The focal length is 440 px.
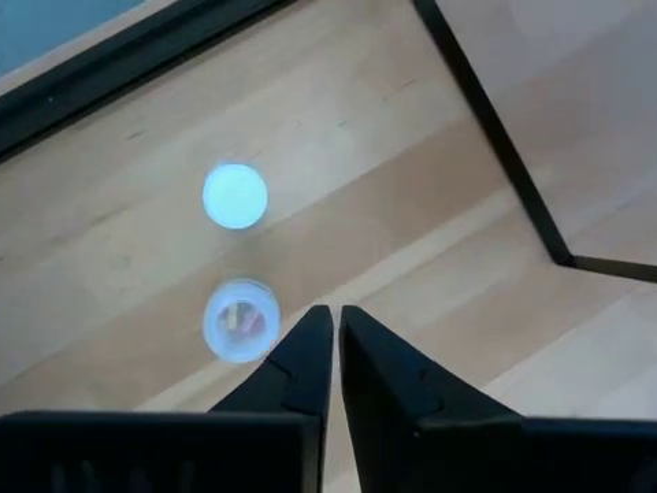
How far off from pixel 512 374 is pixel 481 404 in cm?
22.9

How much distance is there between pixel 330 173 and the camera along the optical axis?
0.245 meters

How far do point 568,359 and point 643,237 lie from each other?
86mm

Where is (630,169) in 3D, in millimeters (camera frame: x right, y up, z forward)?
(177, 46, 274)

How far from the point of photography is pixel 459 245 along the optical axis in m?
0.258

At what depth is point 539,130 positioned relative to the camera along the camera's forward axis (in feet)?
0.866

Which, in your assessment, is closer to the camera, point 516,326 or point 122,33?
point 122,33

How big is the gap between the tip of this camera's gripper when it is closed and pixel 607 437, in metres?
0.077

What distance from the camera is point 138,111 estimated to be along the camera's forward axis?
0.228 m

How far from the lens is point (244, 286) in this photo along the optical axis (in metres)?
0.188

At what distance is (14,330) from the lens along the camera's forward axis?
221 millimetres

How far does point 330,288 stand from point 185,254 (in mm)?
81

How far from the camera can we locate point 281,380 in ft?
0.218

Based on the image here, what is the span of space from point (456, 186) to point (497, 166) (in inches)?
1.07

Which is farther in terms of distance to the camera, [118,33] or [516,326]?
[516,326]

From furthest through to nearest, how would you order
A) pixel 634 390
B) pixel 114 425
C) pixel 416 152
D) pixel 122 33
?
pixel 634 390, pixel 416 152, pixel 122 33, pixel 114 425

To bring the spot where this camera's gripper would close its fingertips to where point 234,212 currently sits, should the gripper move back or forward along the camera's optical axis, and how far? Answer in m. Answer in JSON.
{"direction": "forward", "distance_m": 0.067}

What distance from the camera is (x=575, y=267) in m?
0.259

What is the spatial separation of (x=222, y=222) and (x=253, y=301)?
0.118ft

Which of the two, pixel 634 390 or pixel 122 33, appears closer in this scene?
pixel 122 33

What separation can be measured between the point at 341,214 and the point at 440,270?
0.214ft

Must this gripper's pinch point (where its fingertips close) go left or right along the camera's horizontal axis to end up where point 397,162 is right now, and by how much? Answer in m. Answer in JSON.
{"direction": "right", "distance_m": 0.036}

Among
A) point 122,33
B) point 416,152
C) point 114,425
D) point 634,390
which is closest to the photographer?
point 114,425

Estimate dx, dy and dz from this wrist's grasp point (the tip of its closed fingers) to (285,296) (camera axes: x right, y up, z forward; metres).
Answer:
(-0.026, -0.008, 0.134)

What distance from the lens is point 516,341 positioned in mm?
266

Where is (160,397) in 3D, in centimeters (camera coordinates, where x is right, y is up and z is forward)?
(-9.2, -8.3, 23.4)

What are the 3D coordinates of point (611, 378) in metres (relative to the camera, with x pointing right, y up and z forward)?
(0.169, -0.079, 0.276)
